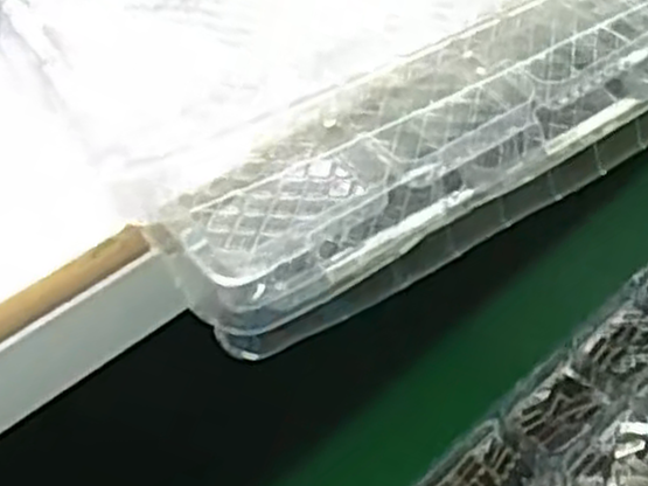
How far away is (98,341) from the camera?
403 millimetres

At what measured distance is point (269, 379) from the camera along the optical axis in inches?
31.40

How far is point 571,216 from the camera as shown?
2.969 ft

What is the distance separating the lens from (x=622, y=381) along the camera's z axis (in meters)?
0.776

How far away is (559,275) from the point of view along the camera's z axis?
93.0cm

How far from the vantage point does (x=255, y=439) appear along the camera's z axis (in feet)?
2.626
